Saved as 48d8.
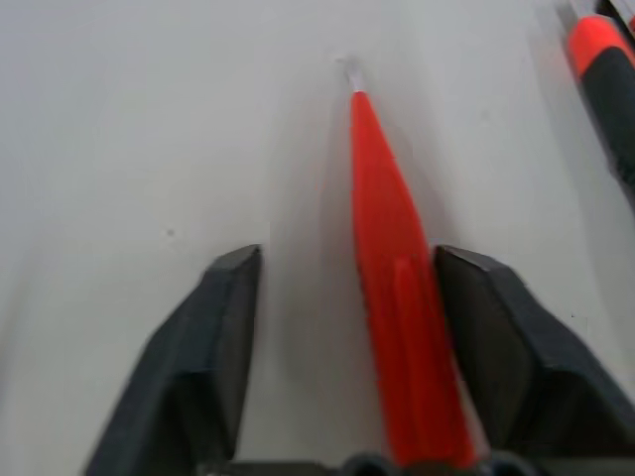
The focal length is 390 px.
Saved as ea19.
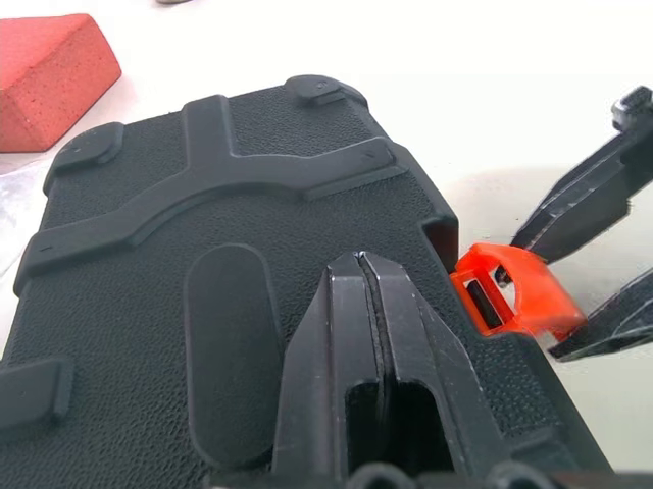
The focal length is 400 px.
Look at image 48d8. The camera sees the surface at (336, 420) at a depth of 87 mm.
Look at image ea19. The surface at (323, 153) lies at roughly 137 mm from the camera.
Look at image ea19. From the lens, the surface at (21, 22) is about 296 mm away.
